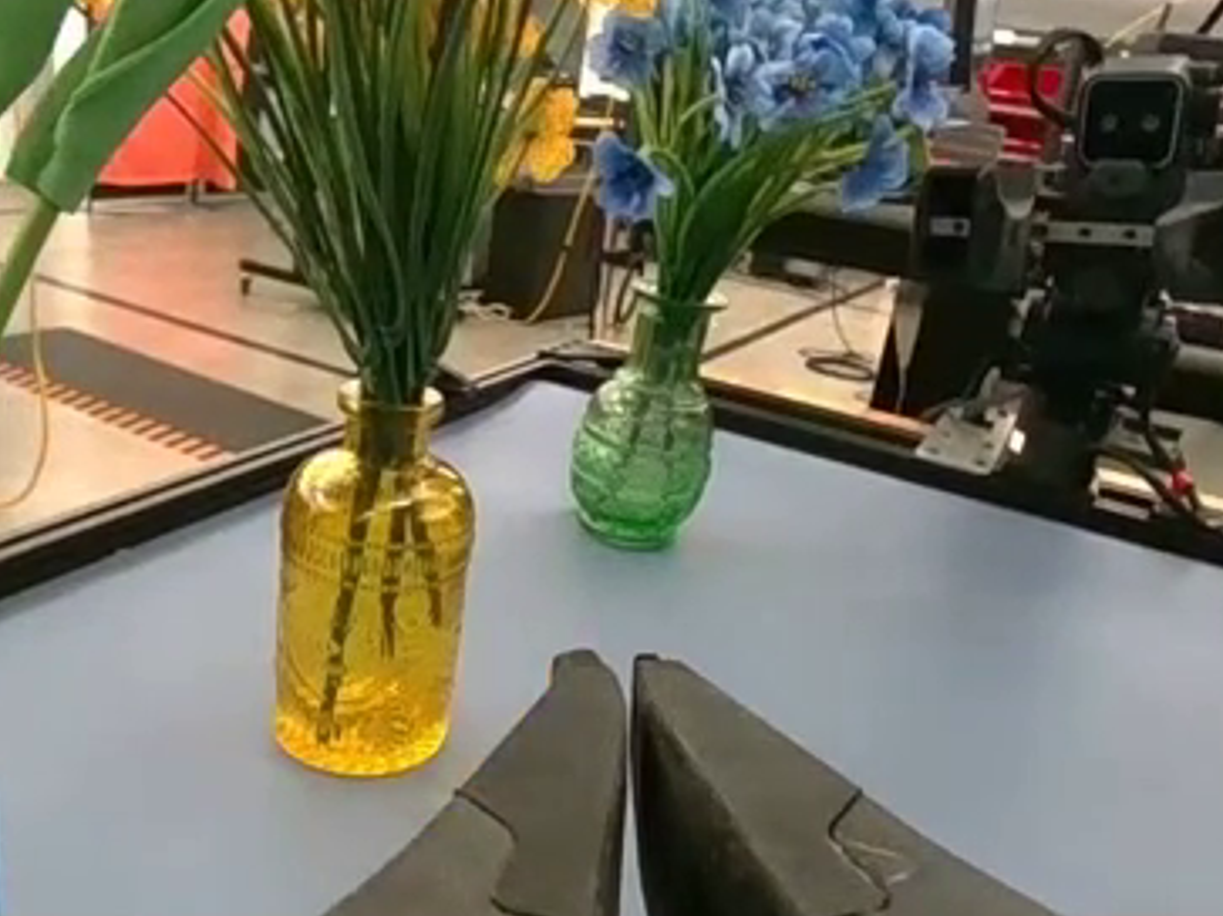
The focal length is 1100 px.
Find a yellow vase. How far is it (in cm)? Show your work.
Location: (379, 503)
Endpoints: (366, 771), (384, 404)
Size in the image = √((384 − 366)² + (771 − 404)²) = 367 px
Actual size ≈ 12.2 cm
Distance = focal length × actual size ÷ size in the image = 1100 × 12.2 ÷ 367 = 36.6 cm
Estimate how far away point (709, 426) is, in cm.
56.3
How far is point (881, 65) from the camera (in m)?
0.407
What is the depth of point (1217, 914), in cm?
35.6
